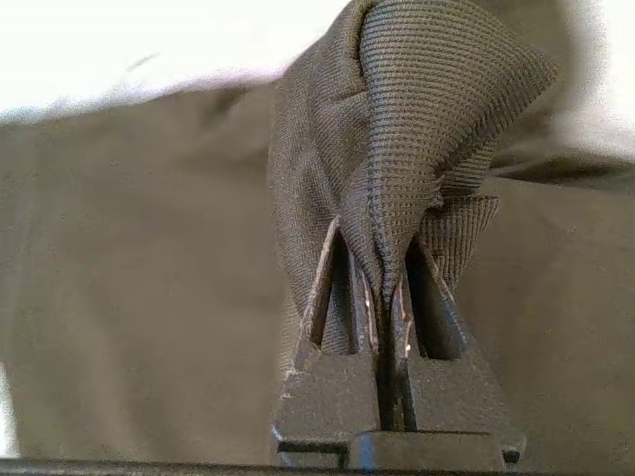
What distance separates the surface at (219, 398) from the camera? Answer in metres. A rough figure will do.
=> ~0.36 metres
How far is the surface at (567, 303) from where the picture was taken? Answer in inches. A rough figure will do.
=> ~12 inches
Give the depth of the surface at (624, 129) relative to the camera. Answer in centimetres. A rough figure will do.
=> ~31 centimetres
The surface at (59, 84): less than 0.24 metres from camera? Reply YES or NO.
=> NO
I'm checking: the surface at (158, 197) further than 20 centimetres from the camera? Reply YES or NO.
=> YES
